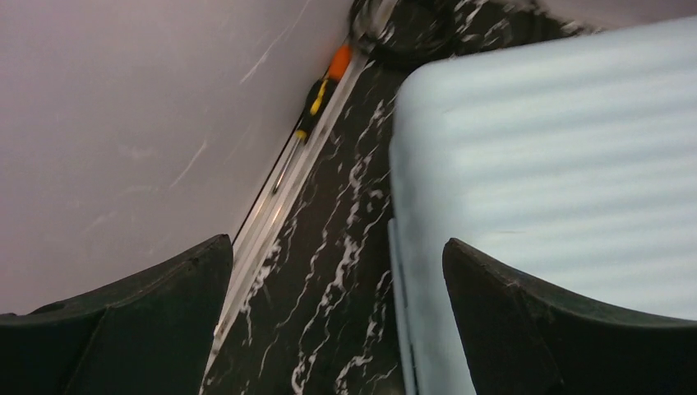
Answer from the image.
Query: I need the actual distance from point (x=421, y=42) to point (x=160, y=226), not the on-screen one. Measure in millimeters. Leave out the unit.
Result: 432
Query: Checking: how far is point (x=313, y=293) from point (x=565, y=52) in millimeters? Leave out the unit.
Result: 354
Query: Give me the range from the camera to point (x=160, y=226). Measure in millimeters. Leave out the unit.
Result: 351
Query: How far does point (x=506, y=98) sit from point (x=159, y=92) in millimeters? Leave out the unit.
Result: 261
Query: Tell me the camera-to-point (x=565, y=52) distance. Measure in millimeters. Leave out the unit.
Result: 249
